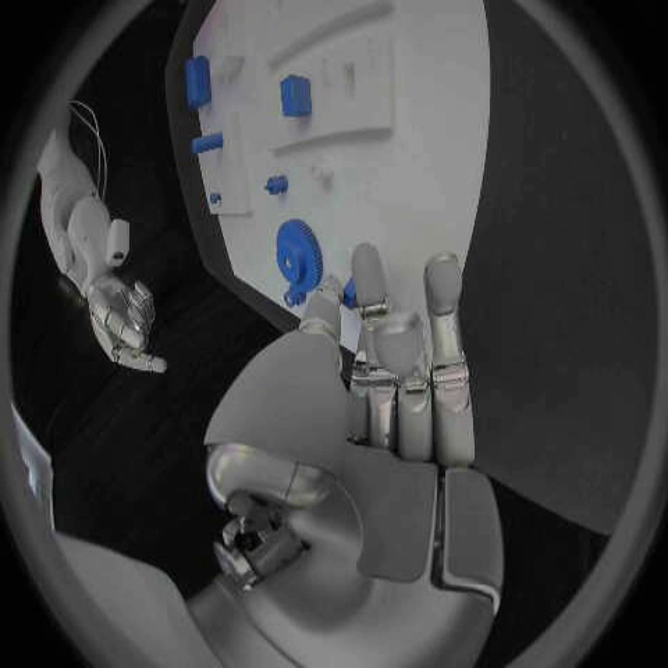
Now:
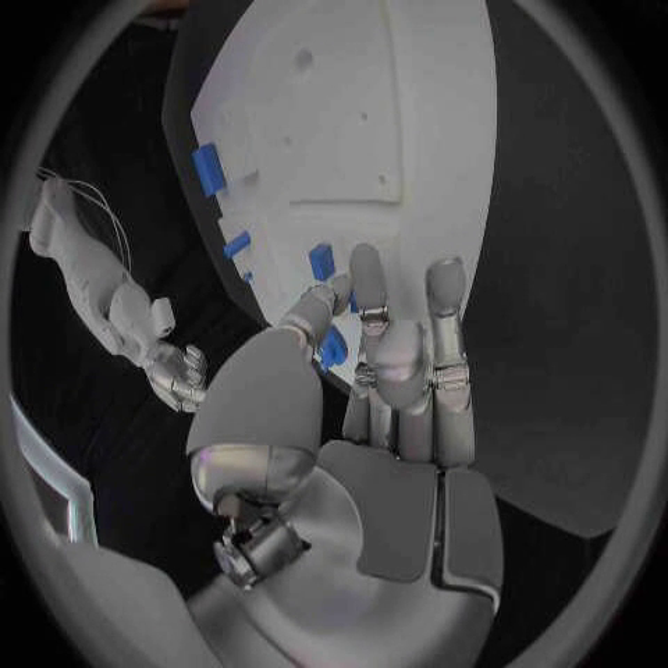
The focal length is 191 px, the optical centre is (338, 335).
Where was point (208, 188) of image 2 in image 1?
[191, 98]
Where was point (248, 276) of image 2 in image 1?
[216, 198]
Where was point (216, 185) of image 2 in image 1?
[201, 99]
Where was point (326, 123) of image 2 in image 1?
out of view
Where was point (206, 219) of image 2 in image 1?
[189, 165]
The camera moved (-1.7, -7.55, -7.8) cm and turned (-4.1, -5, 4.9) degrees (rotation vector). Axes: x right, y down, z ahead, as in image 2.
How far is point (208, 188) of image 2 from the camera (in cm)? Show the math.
Match in image 1: (191, 98)
Lens distortion: too large to triangulate
Depth ≈ 20.2 cm
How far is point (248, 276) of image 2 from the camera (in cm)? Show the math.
Match in image 1: (216, 198)
Lens distortion: too large to triangulate
Depth ≈ 29.4 cm
